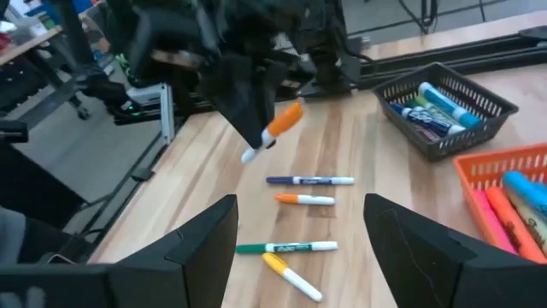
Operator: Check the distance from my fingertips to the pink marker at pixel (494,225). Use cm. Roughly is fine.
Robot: ~27 centimeters
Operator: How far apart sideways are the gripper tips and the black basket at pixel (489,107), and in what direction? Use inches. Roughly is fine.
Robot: right by 10 inches
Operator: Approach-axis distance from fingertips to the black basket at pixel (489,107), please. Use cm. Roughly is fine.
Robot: ~26 centimeters
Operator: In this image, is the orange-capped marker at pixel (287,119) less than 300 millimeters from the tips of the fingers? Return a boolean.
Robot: true
